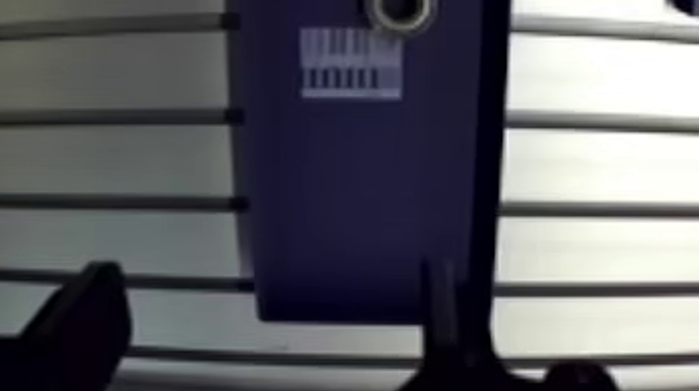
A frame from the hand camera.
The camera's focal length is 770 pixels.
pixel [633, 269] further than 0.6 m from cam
nope
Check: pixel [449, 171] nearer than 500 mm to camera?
yep
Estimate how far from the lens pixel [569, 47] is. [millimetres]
I'd estimate 375 mm.
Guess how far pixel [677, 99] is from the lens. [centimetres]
About 38.0 cm.
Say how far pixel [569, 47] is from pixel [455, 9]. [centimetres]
approx 6.3 cm
